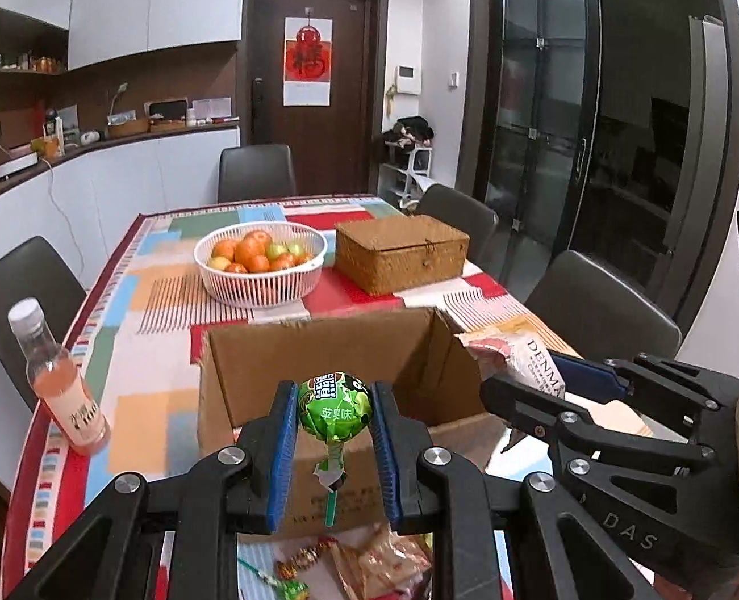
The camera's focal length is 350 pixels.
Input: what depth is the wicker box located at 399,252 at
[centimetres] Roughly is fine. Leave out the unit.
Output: 63
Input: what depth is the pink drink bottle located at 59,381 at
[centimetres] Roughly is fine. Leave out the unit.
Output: 24
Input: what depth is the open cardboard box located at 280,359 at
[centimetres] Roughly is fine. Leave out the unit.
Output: 33
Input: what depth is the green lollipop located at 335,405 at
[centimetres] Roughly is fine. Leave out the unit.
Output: 10
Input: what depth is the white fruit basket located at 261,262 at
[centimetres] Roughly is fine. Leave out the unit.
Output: 58
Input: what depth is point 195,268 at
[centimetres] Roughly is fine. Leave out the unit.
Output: 69
